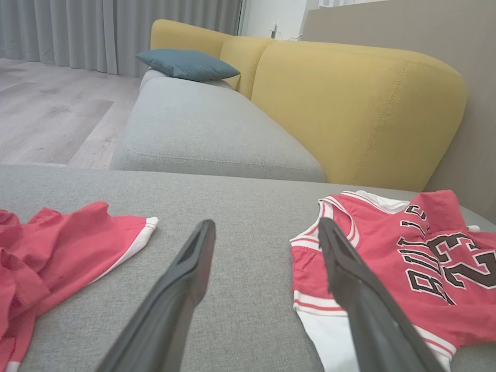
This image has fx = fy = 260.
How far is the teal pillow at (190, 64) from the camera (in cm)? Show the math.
Real size ≈ 65.6 cm
Endpoints: (136, 55), (240, 73)
Size in pixels = sqrt((240 - 136)^2 + (73 - 55)^2) = 106 px
Distance = focal length * real size / size in pixels = 260 * 65.6 / 106 = 160.9 cm
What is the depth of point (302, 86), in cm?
99.5
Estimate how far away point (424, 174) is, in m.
0.783
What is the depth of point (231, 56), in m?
2.053
